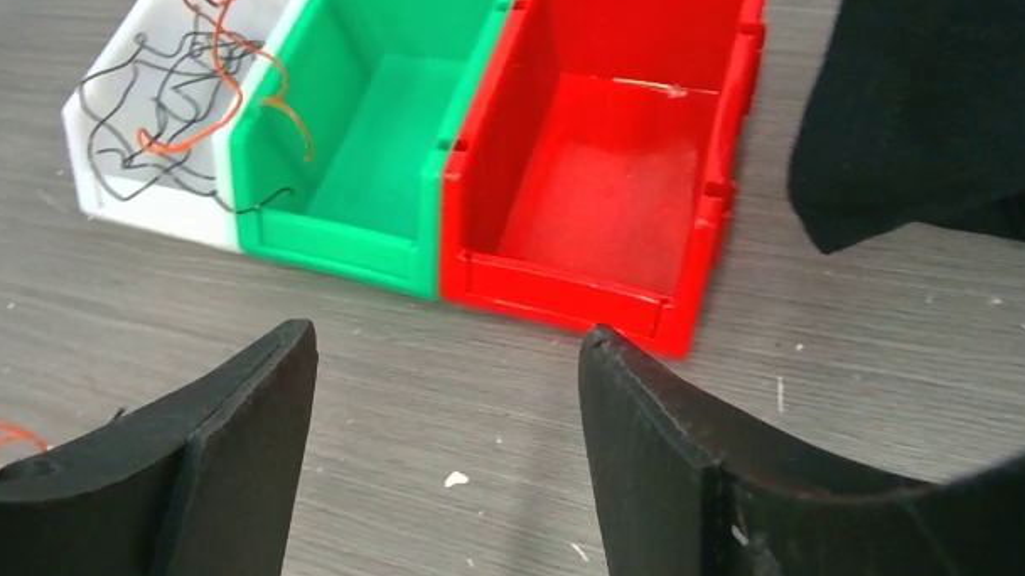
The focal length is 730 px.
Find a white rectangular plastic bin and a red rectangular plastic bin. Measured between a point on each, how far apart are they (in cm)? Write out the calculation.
White rectangular plastic bin: pixel (154, 91), depth ≈ 45.2 cm
Red rectangular plastic bin: pixel (587, 199), depth ≈ 39.8 cm
Difference across the image ≈ 26.9 cm
Depth difference = 45.2 − 39.8 = 5.4 cm
Distance = √(difference across the image² + depth difference²) = √(26.9² + 5.4²) = 27.4 cm
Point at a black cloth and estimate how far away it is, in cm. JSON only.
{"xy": [993, 115], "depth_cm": 14.2}
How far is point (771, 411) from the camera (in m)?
0.326
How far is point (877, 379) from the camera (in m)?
0.322
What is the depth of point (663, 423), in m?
0.091
